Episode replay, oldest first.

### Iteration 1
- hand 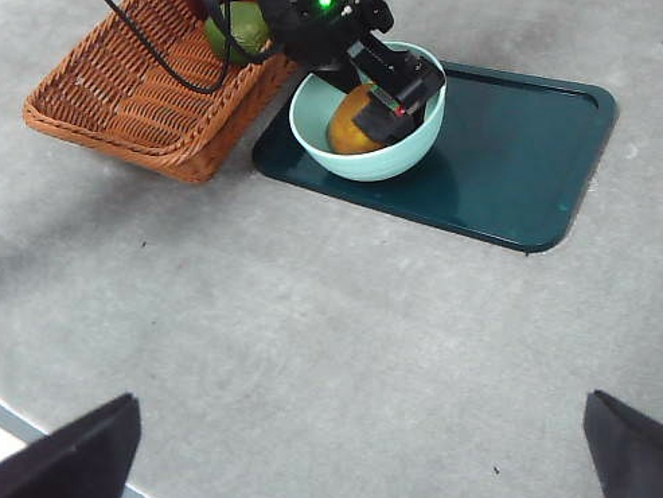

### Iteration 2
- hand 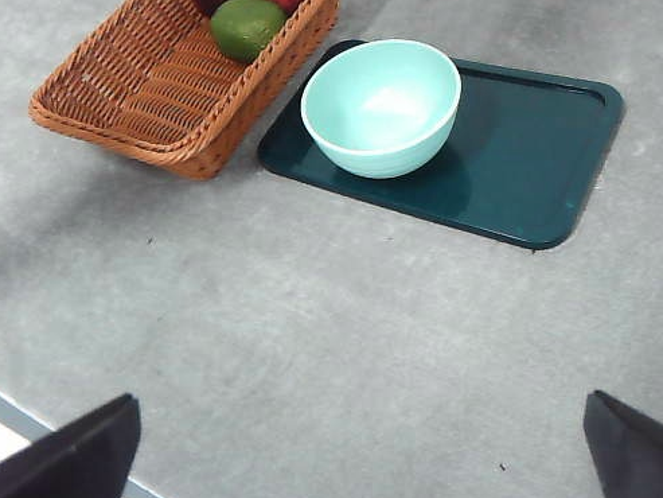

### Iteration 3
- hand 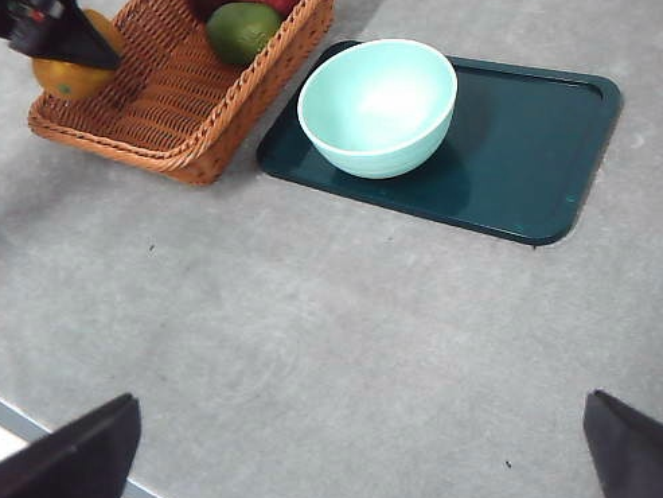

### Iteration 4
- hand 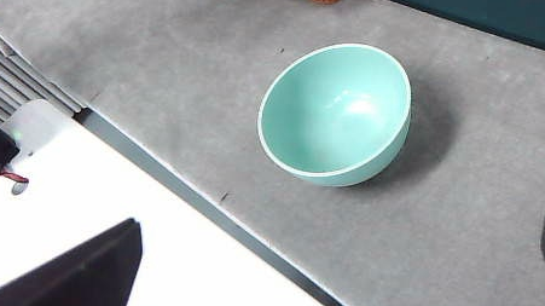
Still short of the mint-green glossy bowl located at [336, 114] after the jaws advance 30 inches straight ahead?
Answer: No
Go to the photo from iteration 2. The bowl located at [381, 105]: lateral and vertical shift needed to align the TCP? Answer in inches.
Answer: Right: 0.6 inches and up: 0.6 inches
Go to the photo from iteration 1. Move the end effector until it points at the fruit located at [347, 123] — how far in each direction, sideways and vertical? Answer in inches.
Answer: Left: 0.4 inches and up: 0.3 inches
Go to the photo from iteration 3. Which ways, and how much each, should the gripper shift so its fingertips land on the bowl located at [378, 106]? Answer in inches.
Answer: Right: 0.5 inches, up: 0.5 inches and forward: 16.2 inches
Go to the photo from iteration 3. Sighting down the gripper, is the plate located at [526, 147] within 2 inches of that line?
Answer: No
